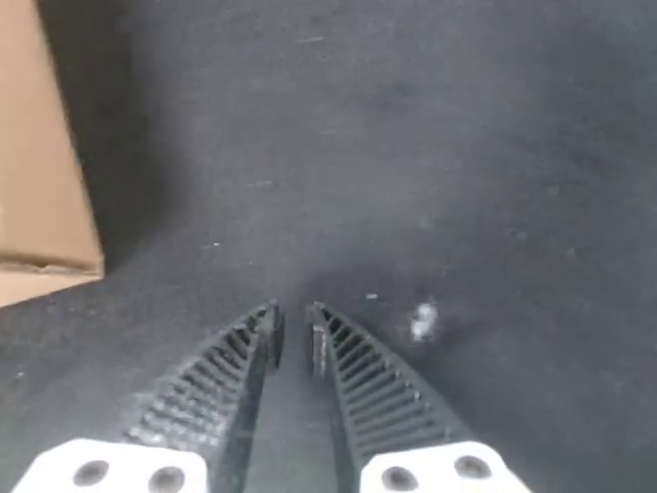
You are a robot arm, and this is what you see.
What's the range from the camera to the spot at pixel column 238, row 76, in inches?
The spot at pixel column 238, row 76 appears at a camera distance of 5.7 inches.
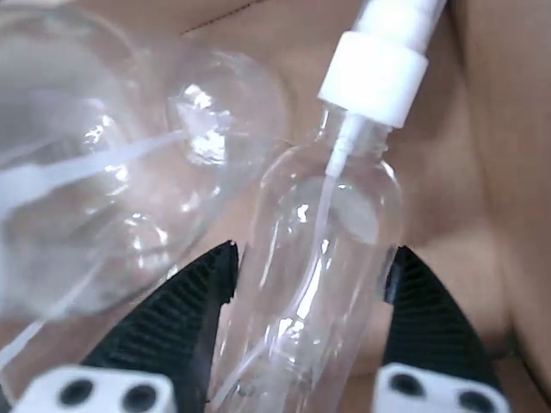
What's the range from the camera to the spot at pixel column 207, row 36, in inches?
The spot at pixel column 207, row 36 appears at a camera distance of 5.0 inches.
